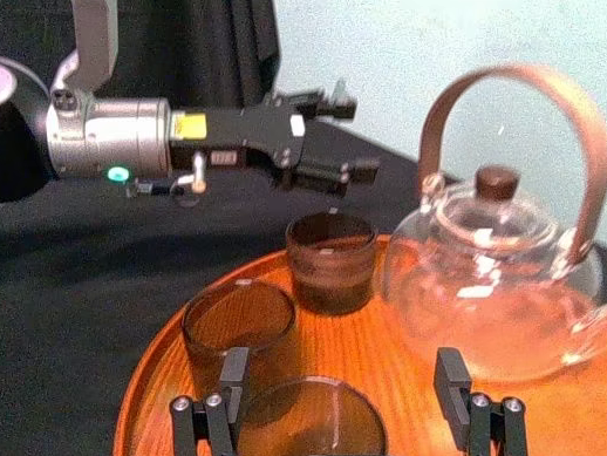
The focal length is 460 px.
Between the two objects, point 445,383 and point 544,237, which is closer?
point 445,383

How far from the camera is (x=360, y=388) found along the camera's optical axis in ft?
0.968

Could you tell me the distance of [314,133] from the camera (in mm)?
801

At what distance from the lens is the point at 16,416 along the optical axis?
0.296m

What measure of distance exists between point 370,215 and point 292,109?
0.619 ft

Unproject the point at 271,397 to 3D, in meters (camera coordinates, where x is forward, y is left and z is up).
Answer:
(0.219, 0.015, -0.080)

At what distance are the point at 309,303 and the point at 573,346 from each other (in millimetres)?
182

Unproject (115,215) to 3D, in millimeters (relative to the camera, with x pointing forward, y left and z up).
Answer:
(547, 218, 15)

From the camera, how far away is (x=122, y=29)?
0.934 meters

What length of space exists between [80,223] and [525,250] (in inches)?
18.37

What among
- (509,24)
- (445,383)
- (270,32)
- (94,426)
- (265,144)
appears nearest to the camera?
(445,383)

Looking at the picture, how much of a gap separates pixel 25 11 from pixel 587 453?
0.965 m

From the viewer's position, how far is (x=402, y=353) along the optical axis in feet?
1.048

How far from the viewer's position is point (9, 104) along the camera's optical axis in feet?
1.000

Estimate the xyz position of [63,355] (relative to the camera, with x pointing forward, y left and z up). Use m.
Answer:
(0.342, 0.173, -0.092)

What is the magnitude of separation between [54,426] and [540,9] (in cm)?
54.1

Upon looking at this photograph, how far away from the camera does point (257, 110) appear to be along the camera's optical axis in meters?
0.367

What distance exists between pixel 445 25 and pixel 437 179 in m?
0.326

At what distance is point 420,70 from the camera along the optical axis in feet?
2.049

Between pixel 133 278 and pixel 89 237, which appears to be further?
pixel 89 237

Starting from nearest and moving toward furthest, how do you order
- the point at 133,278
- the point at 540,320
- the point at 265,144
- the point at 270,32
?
the point at 540,320 → the point at 265,144 → the point at 133,278 → the point at 270,32

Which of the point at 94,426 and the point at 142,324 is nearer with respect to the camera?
the point at 94,426

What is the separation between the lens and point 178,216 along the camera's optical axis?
53.5cm
